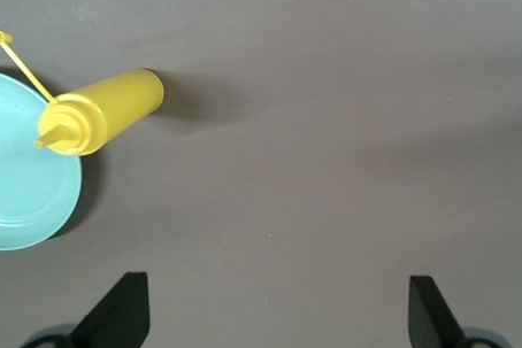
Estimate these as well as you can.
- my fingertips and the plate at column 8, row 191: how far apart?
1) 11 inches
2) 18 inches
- 2
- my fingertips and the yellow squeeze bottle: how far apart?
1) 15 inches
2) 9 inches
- 2
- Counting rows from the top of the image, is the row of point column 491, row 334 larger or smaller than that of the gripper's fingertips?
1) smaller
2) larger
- 2
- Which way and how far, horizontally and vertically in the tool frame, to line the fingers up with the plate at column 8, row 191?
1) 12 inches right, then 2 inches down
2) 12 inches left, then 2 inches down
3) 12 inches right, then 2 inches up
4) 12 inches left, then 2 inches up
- 2
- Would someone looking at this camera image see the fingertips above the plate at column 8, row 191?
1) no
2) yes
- 1
